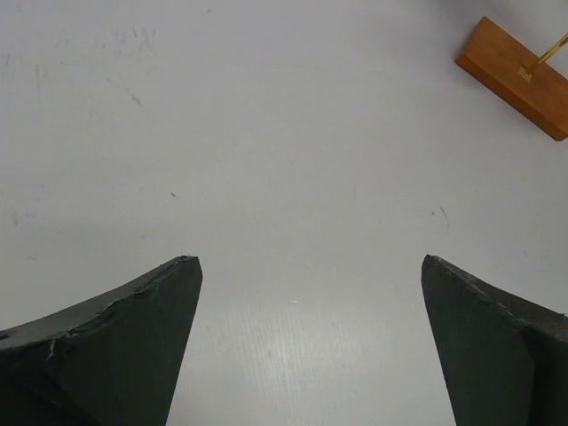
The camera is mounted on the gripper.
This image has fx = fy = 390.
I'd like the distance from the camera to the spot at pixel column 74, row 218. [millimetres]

Roughly 369 millimetres

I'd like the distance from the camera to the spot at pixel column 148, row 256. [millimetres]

Roughly 370 millimetres

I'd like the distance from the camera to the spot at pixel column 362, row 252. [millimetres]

Roughly 421 millimetres

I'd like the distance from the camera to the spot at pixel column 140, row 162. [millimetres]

Roughly 402 millimetres

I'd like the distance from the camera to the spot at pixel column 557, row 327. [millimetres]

Roughly 75 millimetres

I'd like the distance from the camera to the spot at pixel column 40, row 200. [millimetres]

Roughly 367 millimetres

